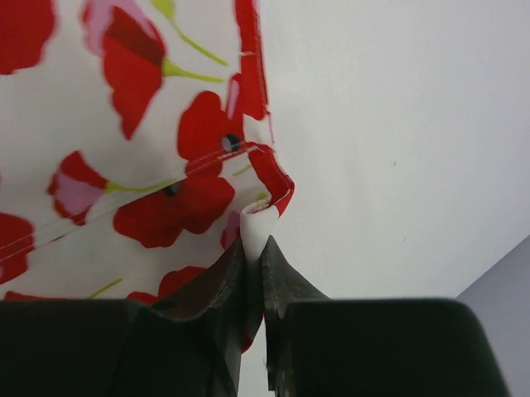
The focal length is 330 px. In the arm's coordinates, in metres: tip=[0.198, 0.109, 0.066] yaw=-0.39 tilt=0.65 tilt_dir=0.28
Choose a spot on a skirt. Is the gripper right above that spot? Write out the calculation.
Skirt: pixel (149, 165)
Where the gripper would land: (227, 215)
Error right in the picture ≈ -0.033 m
Error up in the picture ≈ 0.034 m
Picture right, in the arm's axes = (cos(yaw), sin(yaw)) = (cos(-0.39), sin(-0.39)) = (0.925, -0.380)
Picture up, in the arm's axes = (-sin(yaw), cos(yaw)) = (0.380, 0.925)
Move = error right × picture right + error up × picture up = -0.033 × (0.925, -0.380) + 0.034 × (0.380, 0.925) = (-0.018, 0.044) m
Goal = tip + move = (0.198, 0.109) + (-0.018, 0.044) = (0.180, 0.153) m
Length of the move = √((-0.018)² + 0.044²) = 0.048 m
Lined up (within 0.02 m)? 0.048 ≥ 0.02, so no
